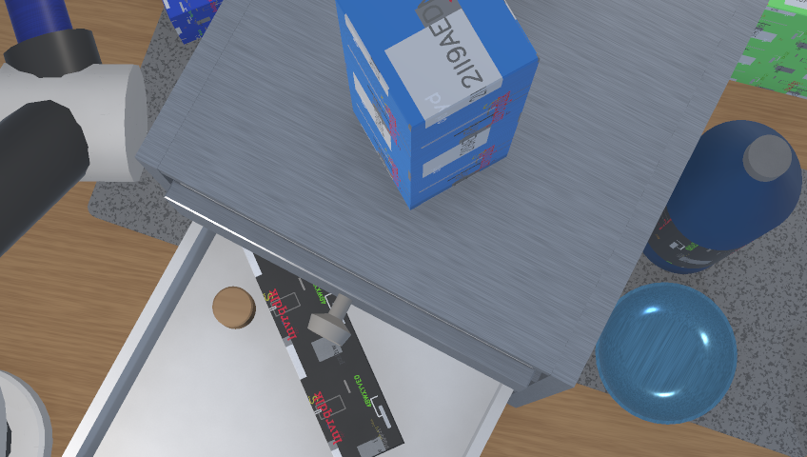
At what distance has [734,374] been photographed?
122.4 cm

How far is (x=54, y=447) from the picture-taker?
1246mm

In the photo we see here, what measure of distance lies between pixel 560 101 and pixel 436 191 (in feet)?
0.314

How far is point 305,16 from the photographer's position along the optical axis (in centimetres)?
84.6

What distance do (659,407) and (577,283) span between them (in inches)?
17.76

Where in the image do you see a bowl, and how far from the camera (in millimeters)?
(666, 353), 1251 millimeters

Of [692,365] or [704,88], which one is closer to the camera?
[704,88]

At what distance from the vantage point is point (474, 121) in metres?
0.676

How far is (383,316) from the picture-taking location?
86.7 cm

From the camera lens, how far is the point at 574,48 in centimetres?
84.2

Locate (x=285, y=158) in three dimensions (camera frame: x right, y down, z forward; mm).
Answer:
(-70, -42, 832)

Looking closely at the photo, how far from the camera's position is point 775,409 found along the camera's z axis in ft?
4.093

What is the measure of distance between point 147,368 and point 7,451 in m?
0.287

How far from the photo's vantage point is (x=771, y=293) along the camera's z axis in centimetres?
126.3

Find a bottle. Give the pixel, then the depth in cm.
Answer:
(726, 196), 101.1 cm

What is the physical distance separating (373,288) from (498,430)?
0.446 m

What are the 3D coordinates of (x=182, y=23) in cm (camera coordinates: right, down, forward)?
(-19.7, -18.2, 124.5)

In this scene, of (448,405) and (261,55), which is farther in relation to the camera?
(448,405)

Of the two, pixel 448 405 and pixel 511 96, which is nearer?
pixel 511 96
